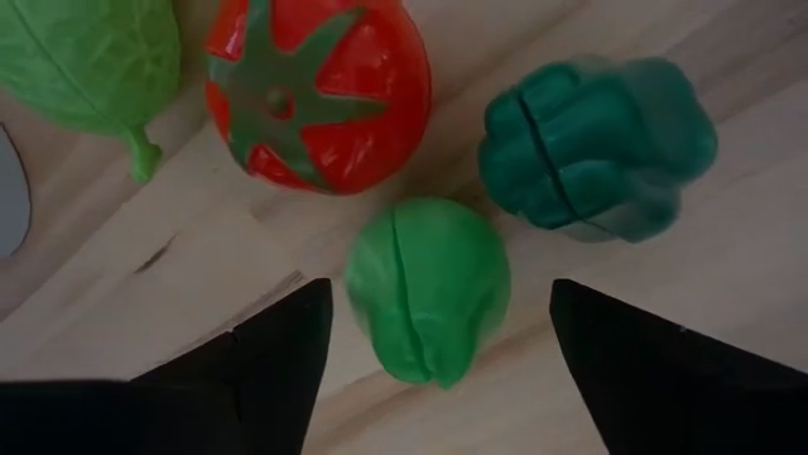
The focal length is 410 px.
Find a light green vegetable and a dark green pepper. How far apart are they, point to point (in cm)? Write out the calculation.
Light green vegetable: pixel (429, 303), depth ≈ 9.3 cm
Dark green pepper: pixel (594, 144), depth ≈ 7.2 cm
Difference in the image plane ≈ 4.2 cm
Depth difference = 9.3 - 7.2 = 2.1 cm
Total distance = √(difference in the image plane² + depth difference²) = √(4.2² + 2.1²) = 4.7 cm
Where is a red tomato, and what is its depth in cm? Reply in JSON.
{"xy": [316, 94], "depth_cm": 8.2}
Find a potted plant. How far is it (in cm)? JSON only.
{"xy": [87, 57], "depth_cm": 9.4}
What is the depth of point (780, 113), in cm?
11.3
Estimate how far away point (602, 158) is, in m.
0.072
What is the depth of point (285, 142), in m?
0.088
